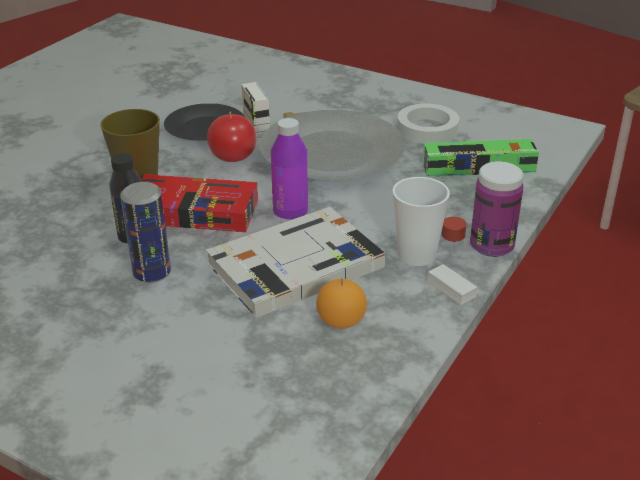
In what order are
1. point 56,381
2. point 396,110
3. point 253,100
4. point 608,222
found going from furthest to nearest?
point 608,222
point 396,110
point 253,100
point 56,381

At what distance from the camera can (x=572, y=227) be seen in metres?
2.893

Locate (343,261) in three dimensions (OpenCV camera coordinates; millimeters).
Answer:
(32, 29, 1215)

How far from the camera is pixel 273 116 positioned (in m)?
1.626

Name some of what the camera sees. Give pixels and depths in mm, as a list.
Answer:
- cylinder (454, 229): 1282 mm
- can (146, 231): 1166 mm

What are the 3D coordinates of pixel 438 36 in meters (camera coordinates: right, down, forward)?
(0.563, -0.967, 4.227)

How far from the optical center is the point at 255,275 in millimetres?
1190

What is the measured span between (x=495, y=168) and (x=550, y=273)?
155.1 cm

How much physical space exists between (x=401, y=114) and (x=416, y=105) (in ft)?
0.152

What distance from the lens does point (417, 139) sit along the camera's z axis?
1.538 meters

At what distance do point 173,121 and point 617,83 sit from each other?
2718 mm

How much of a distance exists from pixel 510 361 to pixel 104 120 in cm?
138.8

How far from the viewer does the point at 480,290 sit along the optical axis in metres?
1.200

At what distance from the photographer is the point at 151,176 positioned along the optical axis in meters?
1.385

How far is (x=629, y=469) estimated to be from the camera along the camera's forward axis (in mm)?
2068

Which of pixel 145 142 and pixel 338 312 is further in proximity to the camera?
pixel 145 142

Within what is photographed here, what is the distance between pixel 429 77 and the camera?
12.626 ft

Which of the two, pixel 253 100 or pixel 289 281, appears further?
pixel 253 100
